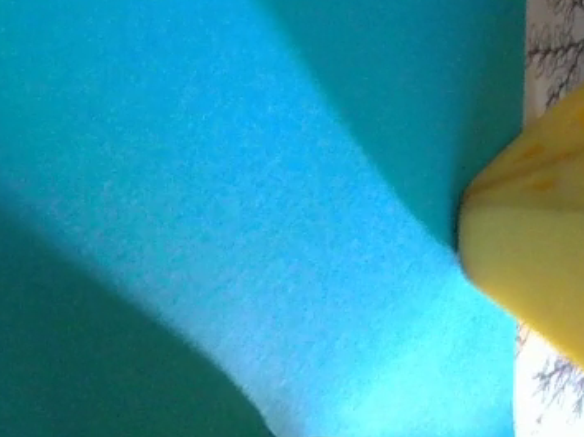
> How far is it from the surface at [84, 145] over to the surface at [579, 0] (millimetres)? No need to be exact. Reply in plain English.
The estimated distance from the surface at [579, 0] to the surface at [84, 145] is 97 mm.
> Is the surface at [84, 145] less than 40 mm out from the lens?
no
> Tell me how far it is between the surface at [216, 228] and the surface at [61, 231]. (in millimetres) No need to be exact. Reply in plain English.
As the crow flies, the surface at [216, 228] to the surface at [61, 231] is 18 mm.
